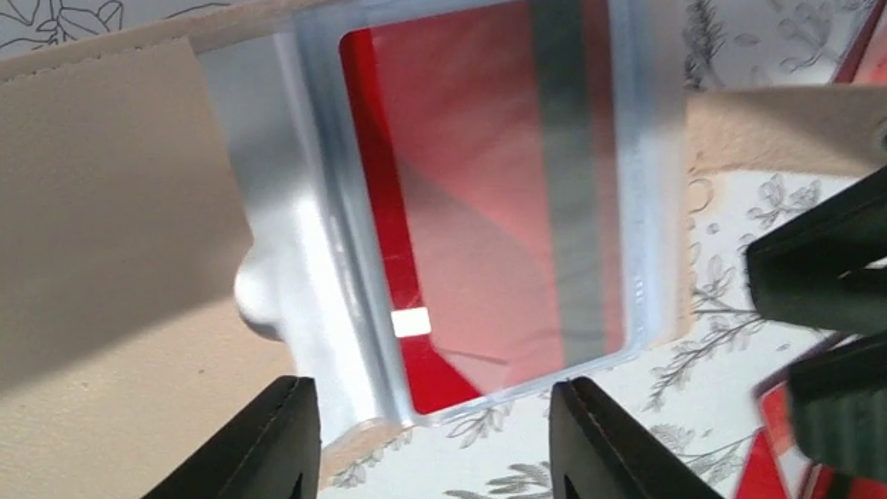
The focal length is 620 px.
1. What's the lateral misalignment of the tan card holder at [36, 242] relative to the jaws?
left 2.9 in
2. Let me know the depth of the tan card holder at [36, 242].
roughly 4.4 in
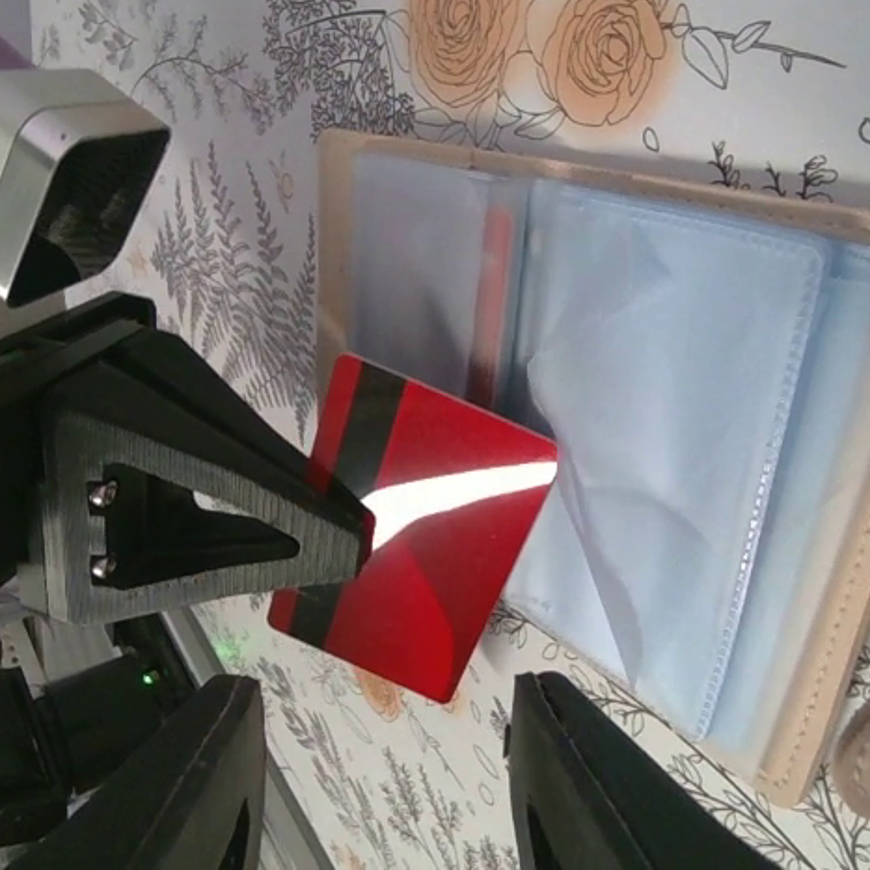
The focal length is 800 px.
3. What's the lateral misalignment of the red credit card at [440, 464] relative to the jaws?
right 0.4 in
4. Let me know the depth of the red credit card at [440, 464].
roughly 7.1 in
